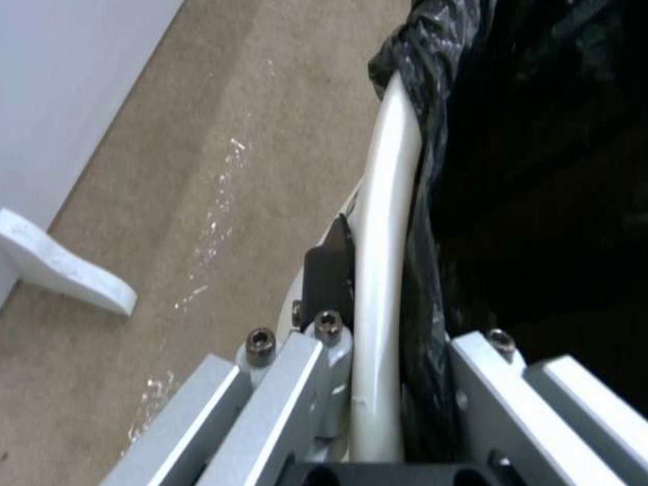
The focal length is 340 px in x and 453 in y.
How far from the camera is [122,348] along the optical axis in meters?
0.458

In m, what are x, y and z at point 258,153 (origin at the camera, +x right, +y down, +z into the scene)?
(-0.125, -0.130, 0.649)

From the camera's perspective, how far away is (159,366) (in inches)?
18.24

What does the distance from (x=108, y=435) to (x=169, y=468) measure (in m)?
0.457

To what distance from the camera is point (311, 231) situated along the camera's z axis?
0.617 metres

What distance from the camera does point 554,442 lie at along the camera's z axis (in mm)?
61

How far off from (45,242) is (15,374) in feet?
0.424

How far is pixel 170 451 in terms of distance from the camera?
0.202ft

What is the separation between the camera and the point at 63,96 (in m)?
0.436

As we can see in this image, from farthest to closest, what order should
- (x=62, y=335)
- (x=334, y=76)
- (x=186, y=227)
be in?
(x=334, y=76), (x=186, y=227), (x=62, y=335)

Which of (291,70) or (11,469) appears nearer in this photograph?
(11,469)

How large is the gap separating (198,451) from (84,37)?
1.756 feet

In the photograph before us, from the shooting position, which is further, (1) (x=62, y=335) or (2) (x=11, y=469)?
(1) (x=62, y=335)

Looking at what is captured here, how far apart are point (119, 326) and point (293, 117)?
0.434 meters

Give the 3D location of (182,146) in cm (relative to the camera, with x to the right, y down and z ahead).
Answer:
(-25.3, -13.0, 60.4)

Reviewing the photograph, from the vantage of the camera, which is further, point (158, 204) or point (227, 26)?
point (227, 26)

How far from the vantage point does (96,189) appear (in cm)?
53.0

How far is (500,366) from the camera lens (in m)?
0.078

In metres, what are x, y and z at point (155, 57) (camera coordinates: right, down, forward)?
(-0.331, -0.274, 0.658)

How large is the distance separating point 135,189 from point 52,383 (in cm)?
23.9

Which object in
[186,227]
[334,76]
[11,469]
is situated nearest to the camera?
[11,469]

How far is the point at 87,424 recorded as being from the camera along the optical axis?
0.415 meters

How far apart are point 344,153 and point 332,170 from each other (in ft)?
0.163
